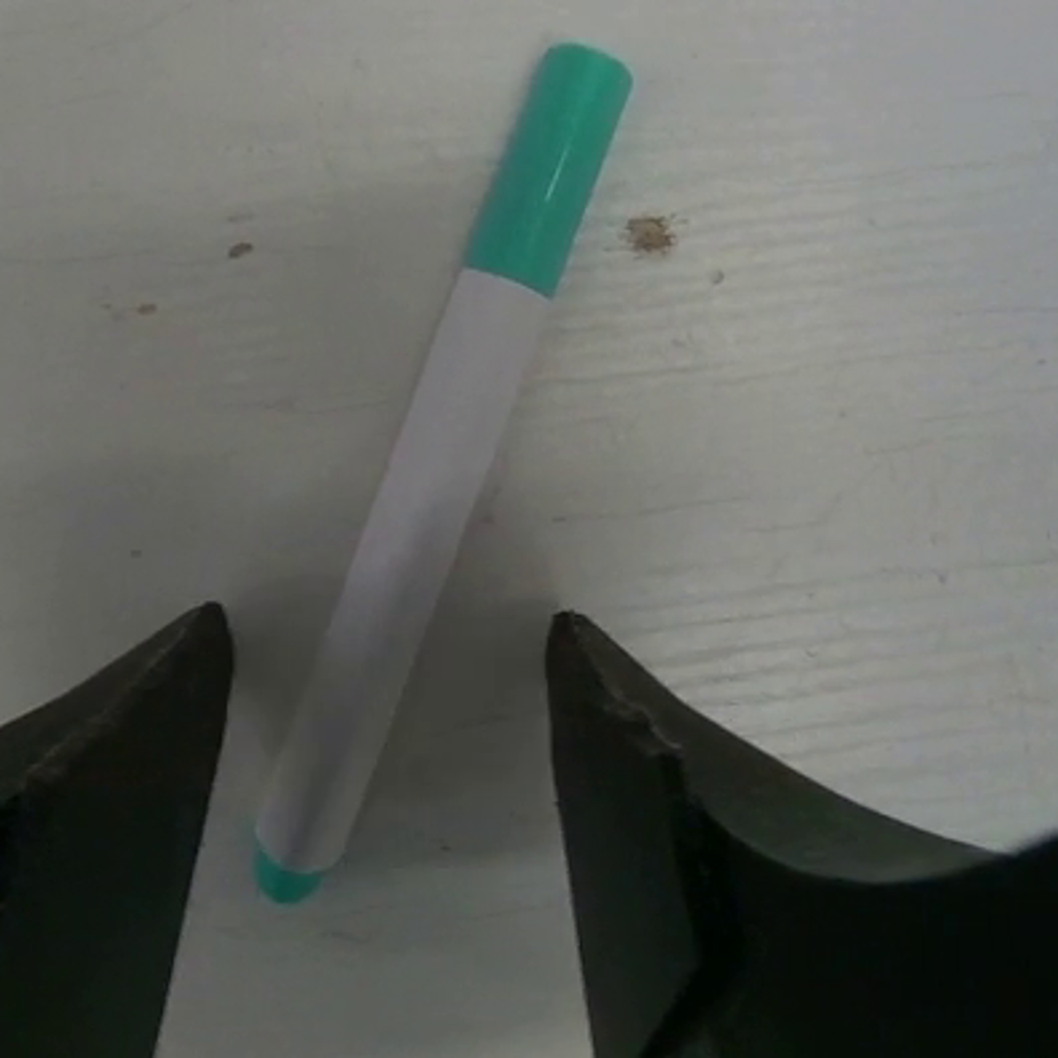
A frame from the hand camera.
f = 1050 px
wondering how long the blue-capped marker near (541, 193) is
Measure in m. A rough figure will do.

Approximately 0.12 m.

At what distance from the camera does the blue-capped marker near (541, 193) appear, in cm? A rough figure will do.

Maybe 14 cm.

